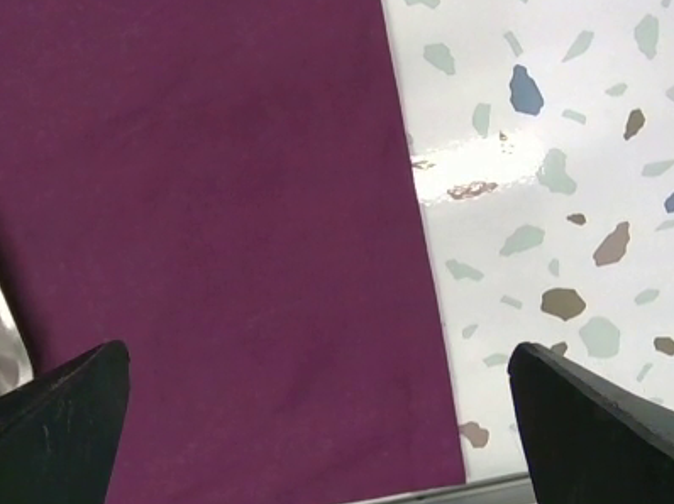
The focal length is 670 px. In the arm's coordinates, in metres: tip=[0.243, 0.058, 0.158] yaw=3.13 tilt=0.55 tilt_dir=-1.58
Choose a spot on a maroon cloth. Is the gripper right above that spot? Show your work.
Maroon cloth: at (139, 49)
Going straight down, the gripper lands at: (323, 212)
Error right in the picture ≈ -0.073 m
Error up in the picture ≈ 0.067 m
Picture right, in the arm's axes = (cos(yaw), sin(yaw)) = (cos(3.13), sin(3.13)) = (-1.000, 0.012)
Picture up, in the arm's axes = (-sin(yaw), cos(yaw)) = (-0.012, -1.000)
Move = error right * picture right + error up * picture up = -0.073 * (-1.000, 0.012) + 0.067 * (-0.012, -1.000) = (0.072, -0.068) m
New position = tip + move = (0.243, 0.058) + (0.072, -0.068) = (0.315, -0.010) m
Length of the move = sqrt(0.072^2 + (-0.068)^2) = 0.099 m
Lined up (within 0.02 m)? 0.099 >= 0.02, so no
